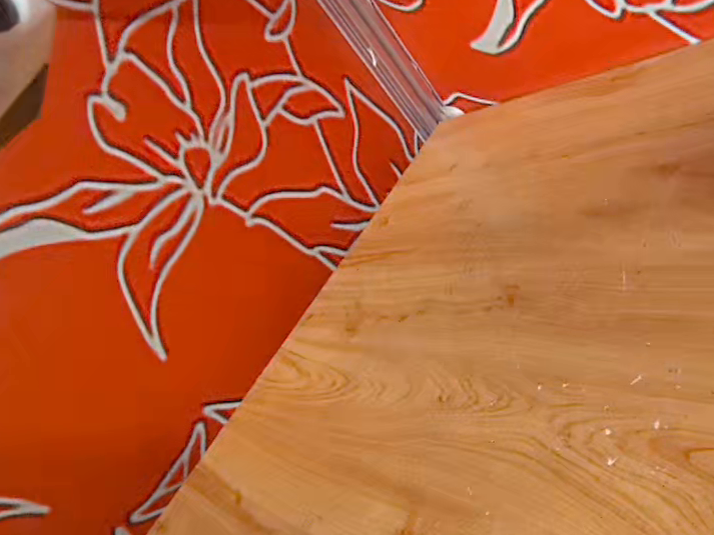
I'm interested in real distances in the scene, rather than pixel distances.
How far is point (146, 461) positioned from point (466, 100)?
502 mm

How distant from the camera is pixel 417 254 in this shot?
0.617 meters

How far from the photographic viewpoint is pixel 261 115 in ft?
2.497

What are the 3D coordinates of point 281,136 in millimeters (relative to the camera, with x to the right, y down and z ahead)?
(-73, -127, 771)

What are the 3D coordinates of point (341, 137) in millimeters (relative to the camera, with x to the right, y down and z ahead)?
(-10, -135, 808)

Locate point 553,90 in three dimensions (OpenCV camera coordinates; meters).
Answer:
(0.191, -0.157, 0.650)

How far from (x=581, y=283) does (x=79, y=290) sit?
0.462m

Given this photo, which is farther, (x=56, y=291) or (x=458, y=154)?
(x=458, y=154)

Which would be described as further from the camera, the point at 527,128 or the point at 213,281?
the point at 213,281

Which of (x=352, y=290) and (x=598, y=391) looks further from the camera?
(x=352, y=290)

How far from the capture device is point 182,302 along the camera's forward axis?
711mm

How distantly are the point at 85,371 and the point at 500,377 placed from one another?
419 mm

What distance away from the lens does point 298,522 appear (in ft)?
1.530

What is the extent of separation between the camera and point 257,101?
0.758 metres

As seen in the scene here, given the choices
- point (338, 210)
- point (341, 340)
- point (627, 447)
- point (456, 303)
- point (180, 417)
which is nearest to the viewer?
point (627, 447)

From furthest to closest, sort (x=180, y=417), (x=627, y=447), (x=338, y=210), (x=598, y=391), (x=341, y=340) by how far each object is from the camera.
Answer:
1. (x=338, y=210)
2. (x=180, y=417)
3. (x=341, y=340)
4. (x=598, y=391)
5. (x=627, y=447)

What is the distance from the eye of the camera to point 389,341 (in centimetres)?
54.9

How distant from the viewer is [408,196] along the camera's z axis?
72.3cm

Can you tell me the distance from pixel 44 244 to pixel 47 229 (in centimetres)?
1.3

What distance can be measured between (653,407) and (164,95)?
1.829 feet

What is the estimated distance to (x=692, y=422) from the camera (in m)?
0.291

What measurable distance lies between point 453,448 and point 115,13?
0.508 m

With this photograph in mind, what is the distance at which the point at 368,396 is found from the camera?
51.4cm
